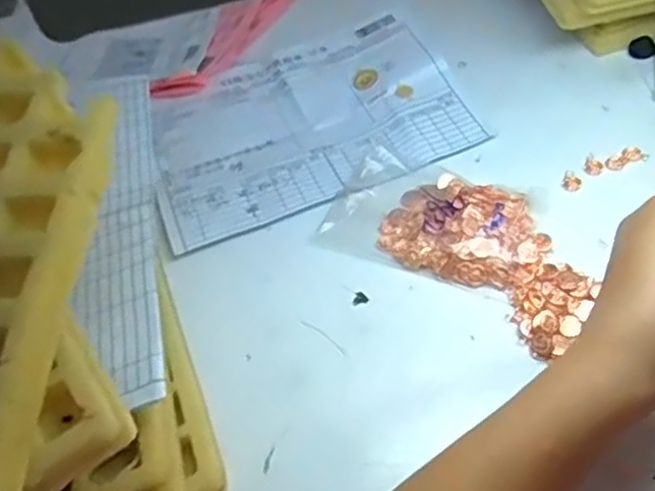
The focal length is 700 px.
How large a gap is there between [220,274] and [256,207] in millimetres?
52

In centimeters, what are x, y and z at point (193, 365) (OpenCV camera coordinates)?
(-6.4, 5.9, 36.3)

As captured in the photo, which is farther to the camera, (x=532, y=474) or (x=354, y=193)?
(x=354, y=193)

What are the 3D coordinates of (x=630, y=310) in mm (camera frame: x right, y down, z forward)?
(112, 24, 247)

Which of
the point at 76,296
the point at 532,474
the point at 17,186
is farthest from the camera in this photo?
the point at 76,296

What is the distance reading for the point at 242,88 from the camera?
501 mm

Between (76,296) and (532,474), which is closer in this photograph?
(532,474)

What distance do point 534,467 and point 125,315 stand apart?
0.174 meters

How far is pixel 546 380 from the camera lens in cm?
25.2

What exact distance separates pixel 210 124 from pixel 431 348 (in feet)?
0.744

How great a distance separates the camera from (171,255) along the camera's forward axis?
414 millimetres

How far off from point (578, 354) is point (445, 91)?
10.11 inches

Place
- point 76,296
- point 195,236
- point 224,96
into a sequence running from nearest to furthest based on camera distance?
point 76,296, point 195,236, point 224,96

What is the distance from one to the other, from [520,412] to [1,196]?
205mm

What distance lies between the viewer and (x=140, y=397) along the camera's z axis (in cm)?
27.9

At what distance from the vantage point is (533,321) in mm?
344

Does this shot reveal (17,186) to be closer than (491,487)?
No

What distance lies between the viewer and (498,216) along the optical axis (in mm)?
376

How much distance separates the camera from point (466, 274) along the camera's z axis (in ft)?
1.208

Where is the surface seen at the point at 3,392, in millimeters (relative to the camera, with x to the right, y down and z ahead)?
(-98, 45, 235)

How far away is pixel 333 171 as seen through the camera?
438 millimetres

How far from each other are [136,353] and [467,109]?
10.43 inches

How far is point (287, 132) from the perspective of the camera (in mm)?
473
